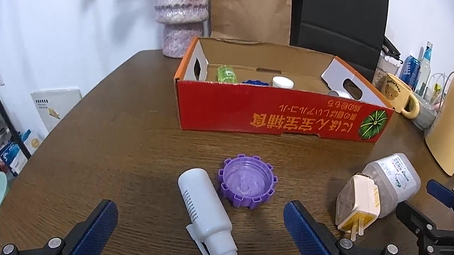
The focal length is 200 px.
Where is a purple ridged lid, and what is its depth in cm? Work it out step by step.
Position in the image: (248, 180)
Endpoints: (218, 177), (275, 185)
Apparent span = √((275 − 218)² + (185 − 177)²) = 58 px
True span ≈ 5.1 cm
Depth = focal length × true span / apparent span = 200 × 5.1 / 58 = 17.6 cm
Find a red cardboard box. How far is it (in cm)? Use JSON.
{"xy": [209, 105], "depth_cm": 21.7}
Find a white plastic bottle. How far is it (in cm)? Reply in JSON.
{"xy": [211, 227], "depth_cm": 13.1}
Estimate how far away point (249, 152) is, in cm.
22.0
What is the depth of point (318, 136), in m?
0.237
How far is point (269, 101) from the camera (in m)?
0.204
